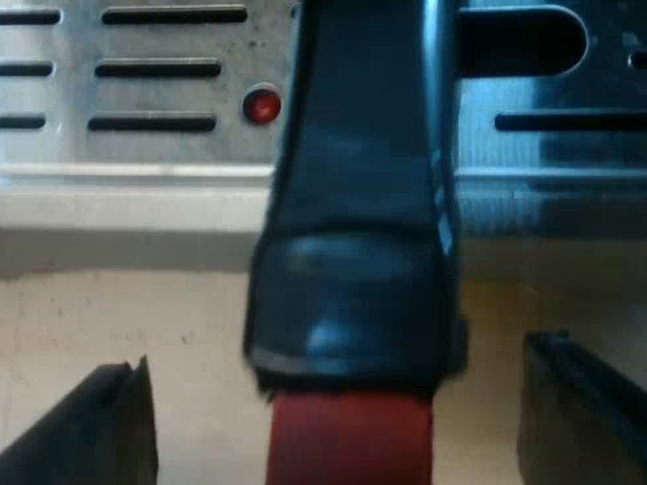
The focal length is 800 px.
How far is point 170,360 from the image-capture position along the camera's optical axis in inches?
10.26

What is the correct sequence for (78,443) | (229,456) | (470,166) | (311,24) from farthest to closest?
(229,456) > (470,166) > (311,24) > (78,443)

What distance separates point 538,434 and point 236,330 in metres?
0.159

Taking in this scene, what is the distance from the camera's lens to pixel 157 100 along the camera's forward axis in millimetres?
220

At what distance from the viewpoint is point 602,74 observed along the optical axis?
202mm

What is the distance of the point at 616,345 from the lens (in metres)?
0.241

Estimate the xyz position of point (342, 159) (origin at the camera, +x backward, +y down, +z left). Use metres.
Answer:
(-0.106, -0.011, -0.003)

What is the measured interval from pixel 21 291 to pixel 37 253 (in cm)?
3.9

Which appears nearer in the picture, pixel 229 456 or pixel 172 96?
pixel 172 96

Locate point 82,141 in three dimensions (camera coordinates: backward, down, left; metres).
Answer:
(-0.221, -0.028, 0.066)

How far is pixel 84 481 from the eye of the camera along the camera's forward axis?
89 millimetres

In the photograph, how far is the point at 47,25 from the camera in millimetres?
230

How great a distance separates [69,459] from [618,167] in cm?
15.4

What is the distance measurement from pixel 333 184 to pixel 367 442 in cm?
3.3

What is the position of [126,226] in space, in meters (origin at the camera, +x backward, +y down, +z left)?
(-0.219, -0.004, 0.054)

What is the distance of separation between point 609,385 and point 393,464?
27mm

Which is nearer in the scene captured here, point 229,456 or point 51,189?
point 51,189

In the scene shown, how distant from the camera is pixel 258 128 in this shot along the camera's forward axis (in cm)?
21.4

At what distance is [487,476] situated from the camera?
0.238m

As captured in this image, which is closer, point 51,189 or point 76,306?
point 51,189

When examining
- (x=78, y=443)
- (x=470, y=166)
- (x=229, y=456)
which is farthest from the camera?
(x=229, y=456)

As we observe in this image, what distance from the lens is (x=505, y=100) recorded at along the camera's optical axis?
0.672 ft

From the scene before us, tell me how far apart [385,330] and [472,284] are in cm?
16.0
